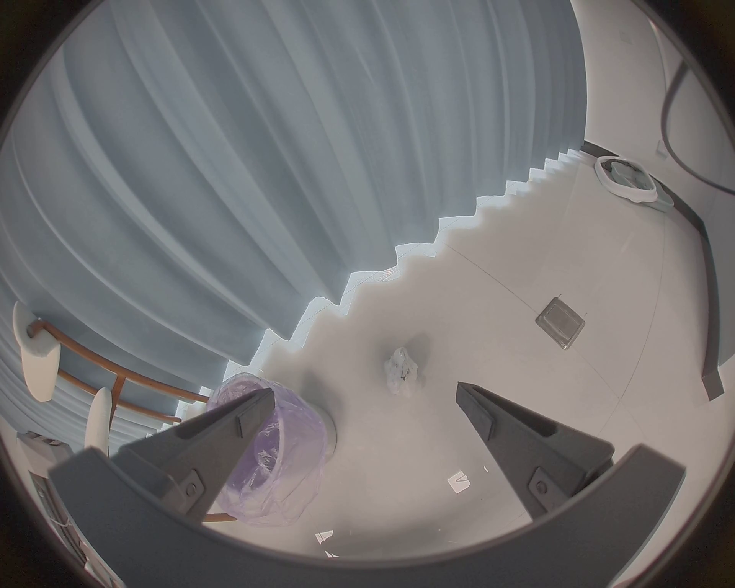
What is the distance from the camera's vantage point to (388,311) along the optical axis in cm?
61.1

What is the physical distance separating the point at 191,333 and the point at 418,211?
0.779 m

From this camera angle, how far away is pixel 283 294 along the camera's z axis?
59.1 cm

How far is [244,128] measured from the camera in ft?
0.892

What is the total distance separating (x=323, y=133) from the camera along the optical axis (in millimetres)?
341

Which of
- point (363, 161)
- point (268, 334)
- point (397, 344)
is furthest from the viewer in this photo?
point (268, 334)

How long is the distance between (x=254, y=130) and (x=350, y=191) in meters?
0.259

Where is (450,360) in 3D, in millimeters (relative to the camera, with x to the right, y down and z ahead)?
(209, 164, 459)

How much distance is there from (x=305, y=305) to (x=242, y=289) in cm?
24.6

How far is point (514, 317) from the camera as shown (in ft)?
1.484

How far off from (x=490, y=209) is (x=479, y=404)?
0.887 metres

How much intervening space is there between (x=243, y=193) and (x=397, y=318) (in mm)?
516

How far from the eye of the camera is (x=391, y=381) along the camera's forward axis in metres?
0.448

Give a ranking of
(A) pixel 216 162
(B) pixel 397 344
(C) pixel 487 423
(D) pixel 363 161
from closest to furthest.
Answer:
(C) pixel 487 423, (A) pixel 216 162, (D) pixel 363 161, (B) pixel 397 344

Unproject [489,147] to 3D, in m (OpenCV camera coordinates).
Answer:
(0.437, -0.523, 0.534)

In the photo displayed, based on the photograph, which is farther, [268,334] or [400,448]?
[268,334]

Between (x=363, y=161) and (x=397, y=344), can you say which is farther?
(x=397, y=344)

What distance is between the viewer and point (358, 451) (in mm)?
403

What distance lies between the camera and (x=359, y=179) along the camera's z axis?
0.430 m

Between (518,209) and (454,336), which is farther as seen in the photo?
(518,209)

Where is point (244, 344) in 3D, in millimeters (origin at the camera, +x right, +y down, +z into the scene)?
(-418, 172, 603)

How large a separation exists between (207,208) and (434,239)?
69.2 centimetres

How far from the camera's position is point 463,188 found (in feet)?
2.020
